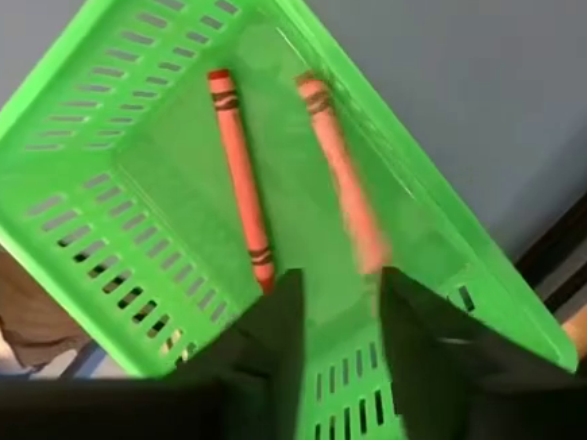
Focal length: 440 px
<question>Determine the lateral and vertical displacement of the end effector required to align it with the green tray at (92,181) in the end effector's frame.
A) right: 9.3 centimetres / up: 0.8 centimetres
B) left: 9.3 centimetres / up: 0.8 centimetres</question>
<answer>B</answer>
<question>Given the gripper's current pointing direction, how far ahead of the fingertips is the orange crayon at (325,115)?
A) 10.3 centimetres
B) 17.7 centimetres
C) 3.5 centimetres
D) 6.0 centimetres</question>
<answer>D</answer>
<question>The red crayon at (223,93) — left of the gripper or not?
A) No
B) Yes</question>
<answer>B</answer>
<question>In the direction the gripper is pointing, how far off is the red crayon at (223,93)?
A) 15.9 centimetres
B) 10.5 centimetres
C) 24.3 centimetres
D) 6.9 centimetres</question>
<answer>D</answer>
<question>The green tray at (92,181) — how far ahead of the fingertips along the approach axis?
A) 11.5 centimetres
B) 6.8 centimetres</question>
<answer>B</answer>
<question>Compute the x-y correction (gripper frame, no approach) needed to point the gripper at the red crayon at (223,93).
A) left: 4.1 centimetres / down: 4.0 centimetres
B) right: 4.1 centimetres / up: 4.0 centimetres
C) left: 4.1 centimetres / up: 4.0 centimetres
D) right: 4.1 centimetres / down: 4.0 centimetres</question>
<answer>C</answer>
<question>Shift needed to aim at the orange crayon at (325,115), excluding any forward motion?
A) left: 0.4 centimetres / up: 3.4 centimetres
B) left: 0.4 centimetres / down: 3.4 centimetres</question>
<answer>A</answer>
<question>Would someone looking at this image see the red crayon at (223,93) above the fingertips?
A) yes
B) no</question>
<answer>A</answer>
